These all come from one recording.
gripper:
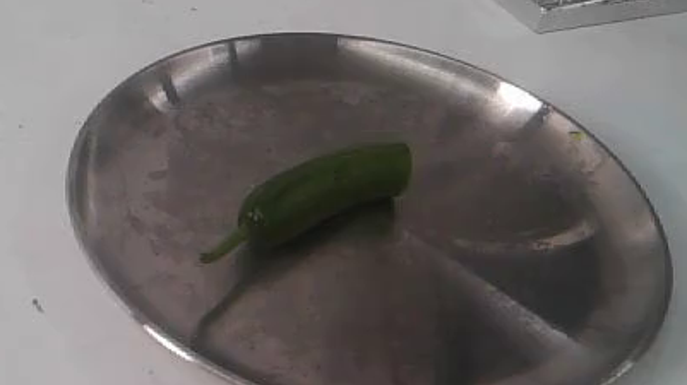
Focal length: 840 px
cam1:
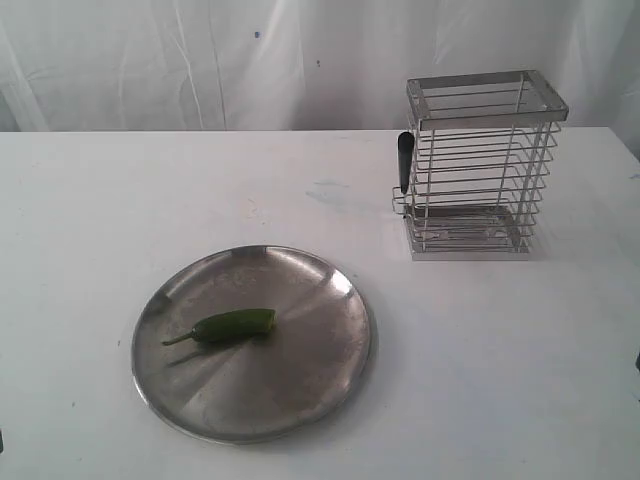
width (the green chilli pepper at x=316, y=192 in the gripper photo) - 2.7 cm
